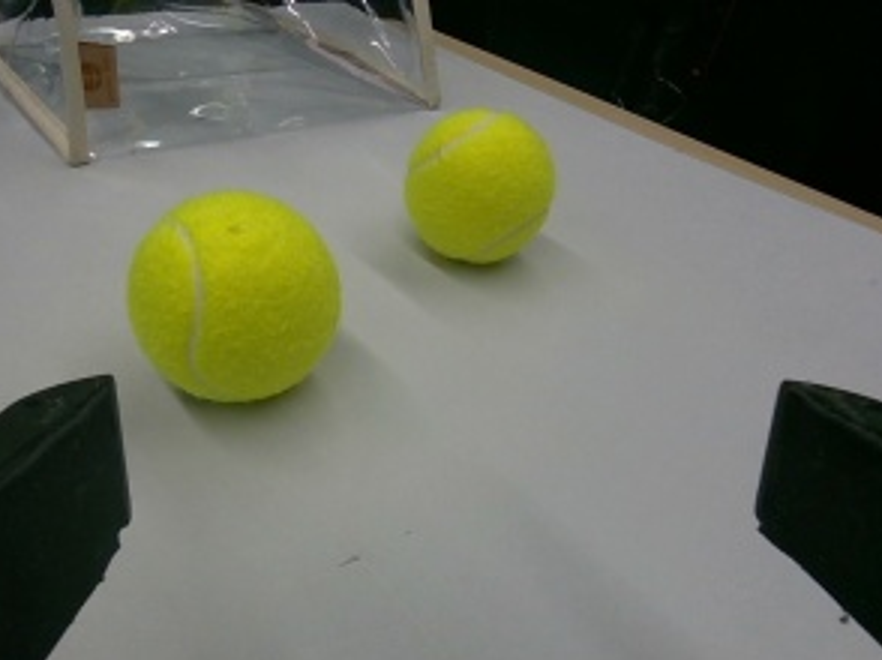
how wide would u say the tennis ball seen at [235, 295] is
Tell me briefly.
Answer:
The tennis ball seen at [235, 295]: about 2.4 in.
